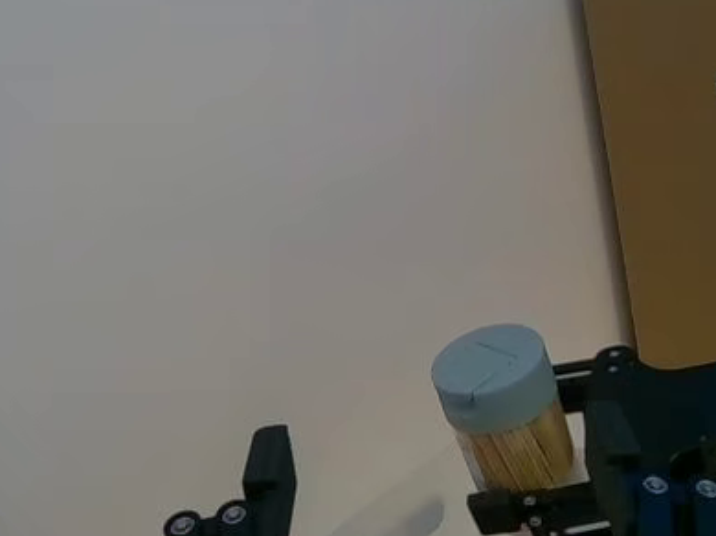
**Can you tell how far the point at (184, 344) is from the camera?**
~50.5 cm

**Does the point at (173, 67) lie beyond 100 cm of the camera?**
No

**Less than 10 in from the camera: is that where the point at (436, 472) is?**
No

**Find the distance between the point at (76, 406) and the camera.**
~45.9 cm

